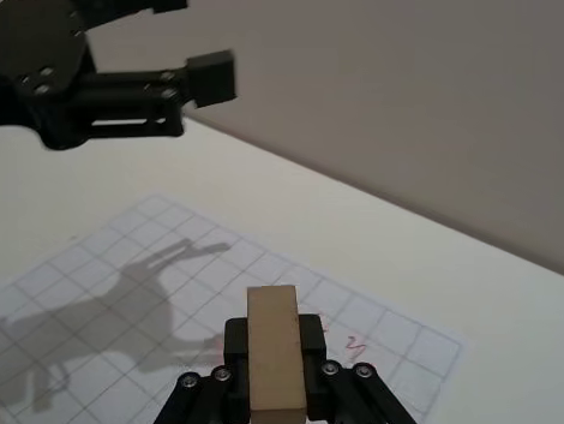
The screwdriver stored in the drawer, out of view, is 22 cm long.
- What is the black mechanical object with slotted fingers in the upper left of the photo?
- A robotic gripper
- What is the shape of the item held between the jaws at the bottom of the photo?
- A rectangular block
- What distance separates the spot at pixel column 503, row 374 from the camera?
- around 29.0 cm
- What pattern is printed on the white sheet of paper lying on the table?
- Grid
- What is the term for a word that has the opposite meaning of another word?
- An antonym
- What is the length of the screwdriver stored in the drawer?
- 22 cm
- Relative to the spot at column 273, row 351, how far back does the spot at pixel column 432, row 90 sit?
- around 21.0 cm
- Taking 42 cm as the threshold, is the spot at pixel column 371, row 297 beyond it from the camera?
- no
